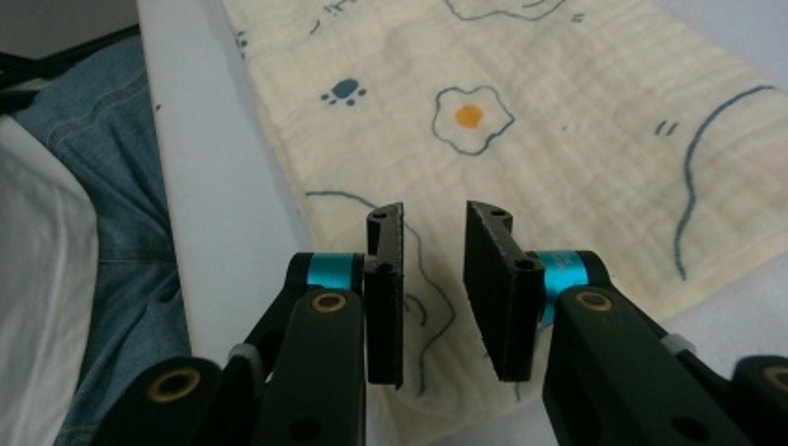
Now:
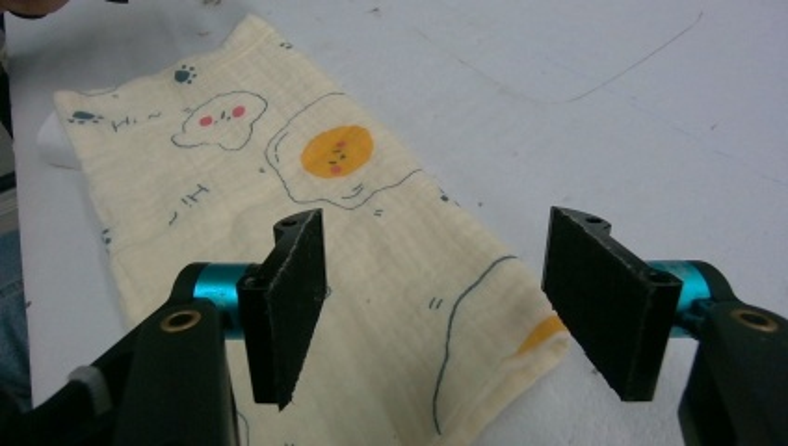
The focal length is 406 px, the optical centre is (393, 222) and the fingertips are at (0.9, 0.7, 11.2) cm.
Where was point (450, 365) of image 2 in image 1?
[703, 204]
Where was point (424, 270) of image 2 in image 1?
[645, 86]
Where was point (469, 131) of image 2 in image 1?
out of view
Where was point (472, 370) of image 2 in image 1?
[748, 212]
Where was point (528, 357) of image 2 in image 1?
out of view
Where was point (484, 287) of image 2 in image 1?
[745, 107]
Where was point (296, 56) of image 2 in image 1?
out of view
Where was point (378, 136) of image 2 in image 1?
out of view
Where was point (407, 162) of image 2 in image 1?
out of view
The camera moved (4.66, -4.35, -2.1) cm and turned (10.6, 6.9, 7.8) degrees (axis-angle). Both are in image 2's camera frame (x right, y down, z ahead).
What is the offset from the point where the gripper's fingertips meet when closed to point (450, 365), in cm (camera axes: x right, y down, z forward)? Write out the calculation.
In image 1: (703, 204)
Lens distortion: small
Corrected for the turn = (703, 204) rotated by (-10.6, -6.9, -7.8) degrees = (632, 242)
Disparity in x = 632 - 450 = 182 px
Pixels from centre = 632 - 393 = 239 px
Depth = (focal length · move right - pixels from centre · move ahead) / disparity = (406 · 4.66 - 239 · (-2.1)) / 182 = (1891.96 - (-501.9)) / 182 = 2393.86 / 182 = 13.2 cm
Right of the camera = (x - centre x) · depth / focal length = (450 - 393) · 13.2 / 406 = 1.9 cm
Down from the camera = (y - centre y) · depth / focal length = (365 - 222) · 13.2 / 406 = 4.6 cm
From the fingertips = (right, down, depth) - fingertips = (1.9, 4.6, 13.2) - (0.9, 0.7, 11.2) = (1.0, 3.9, 2.0) cm
Would closing now pinch that exact spot? no
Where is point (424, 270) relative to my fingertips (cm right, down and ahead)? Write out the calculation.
In image 1: (645, 86)
Lens distortion: small
Corrected for the turn = (645, 86) rotated by (-10.6, -6.9, -7.8) degrees = (559, 145)
Disparity in x = 559 - 424 = 135 px
Pixels from centre = 559 - 393 = 166 px
Depth = (focal length · move right - pixels from centre · move ahead) / disparity = (406 · 4.66 - 166 · (-2.1)) / 135 = (1891.96 - (-348.6)) / 135 = 2240.56 / 135 = 16.6 cm
Right of the camera = (x - centre x) · depth / focal length = (424 - 393) · 16.6 / 406 = 1.3 cm
Down from the camera = (y - centre y) · depth / focal length = (270 - 222) · 16.6 / 406 = 2.0 cm
From the fingertips = (right, down, depth) - fingertips = (1.3, 2.0, 16.6) - (0.9, 0.7, 11.2) = (0.4, 1.3, 5.4) cm
Would closing now pinch that exact spot? no
